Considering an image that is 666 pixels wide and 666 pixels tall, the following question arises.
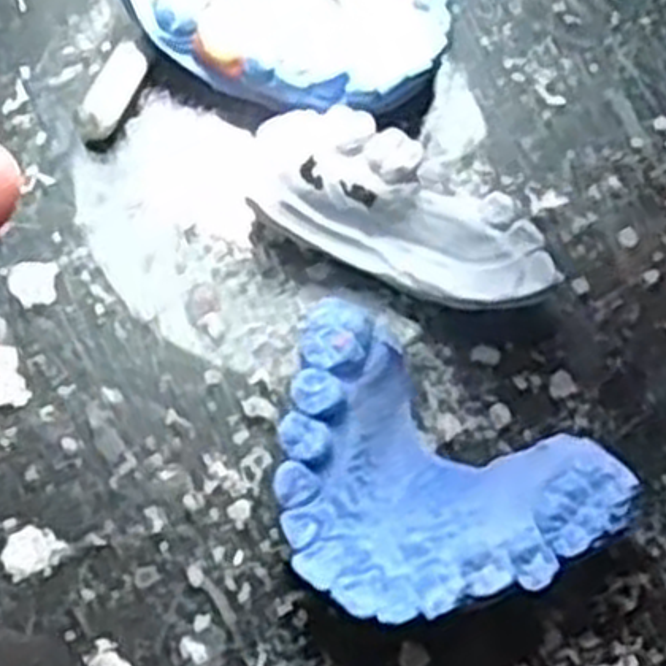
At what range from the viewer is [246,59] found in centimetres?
24.4

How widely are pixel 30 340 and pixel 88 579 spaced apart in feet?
0.160

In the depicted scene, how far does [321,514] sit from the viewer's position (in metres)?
0.230

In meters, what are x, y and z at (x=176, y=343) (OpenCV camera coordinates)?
(-0.032, 0.002, 0.252)

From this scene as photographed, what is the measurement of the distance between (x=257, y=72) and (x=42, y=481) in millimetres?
91

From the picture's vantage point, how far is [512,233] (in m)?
0.239

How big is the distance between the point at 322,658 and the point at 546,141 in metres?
0.115

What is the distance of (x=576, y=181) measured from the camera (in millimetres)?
263

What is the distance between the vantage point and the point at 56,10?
26.8cm

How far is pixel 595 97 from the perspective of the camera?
0.267 metres

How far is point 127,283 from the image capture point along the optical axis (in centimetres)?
25.5

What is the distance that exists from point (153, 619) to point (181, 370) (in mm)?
48

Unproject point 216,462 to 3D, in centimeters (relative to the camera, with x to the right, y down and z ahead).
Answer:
(-2.3, 2.5, 24.7)

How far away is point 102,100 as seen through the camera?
258mm

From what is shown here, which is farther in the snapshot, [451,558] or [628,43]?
[628,43]

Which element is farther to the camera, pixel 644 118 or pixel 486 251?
pixel 644 118

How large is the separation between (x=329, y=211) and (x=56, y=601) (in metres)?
0.091

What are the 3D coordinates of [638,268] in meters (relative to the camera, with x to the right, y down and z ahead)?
(0.063, -0.014, 0.259)

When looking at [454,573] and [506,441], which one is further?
[506,441]

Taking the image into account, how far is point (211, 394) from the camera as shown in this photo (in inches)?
9.84

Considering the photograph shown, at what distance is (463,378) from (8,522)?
94 millimetres
